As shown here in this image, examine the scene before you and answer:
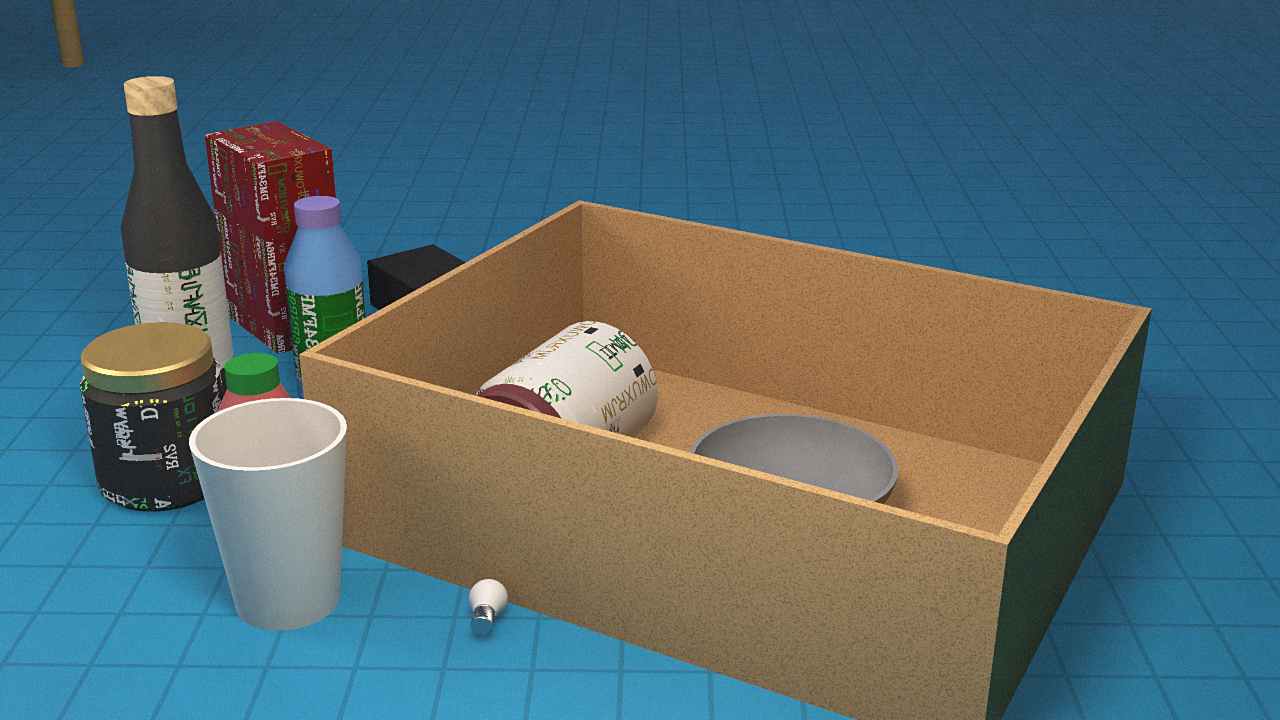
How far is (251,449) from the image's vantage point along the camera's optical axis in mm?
802

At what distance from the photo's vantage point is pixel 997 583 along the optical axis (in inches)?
25.65

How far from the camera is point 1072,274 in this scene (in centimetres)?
125.0

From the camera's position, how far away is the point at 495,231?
134.1cm

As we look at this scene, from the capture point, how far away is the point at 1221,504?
907 millimetres

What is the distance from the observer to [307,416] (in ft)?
2.623

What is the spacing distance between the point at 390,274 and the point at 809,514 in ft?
1.797

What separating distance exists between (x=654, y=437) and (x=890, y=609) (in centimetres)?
31.7

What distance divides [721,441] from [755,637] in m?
0.203

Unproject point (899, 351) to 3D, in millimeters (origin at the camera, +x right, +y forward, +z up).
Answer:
(171, 967, 6)

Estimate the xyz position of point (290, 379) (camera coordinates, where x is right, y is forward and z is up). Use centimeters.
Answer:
(-25.2, 106.1, -1.4)

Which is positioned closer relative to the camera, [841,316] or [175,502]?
[175,502]

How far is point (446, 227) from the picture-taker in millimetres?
1350

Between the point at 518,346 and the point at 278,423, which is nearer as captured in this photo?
the point at 278,423

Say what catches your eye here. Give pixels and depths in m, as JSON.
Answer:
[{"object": "box", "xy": [262, 217], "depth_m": 1.053}, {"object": "bottle", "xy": [170, 225], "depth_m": 0.929}]

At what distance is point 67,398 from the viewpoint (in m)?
1.033

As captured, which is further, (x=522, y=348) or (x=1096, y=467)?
(x=522, y=348)

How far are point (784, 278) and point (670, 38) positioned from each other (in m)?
1.124
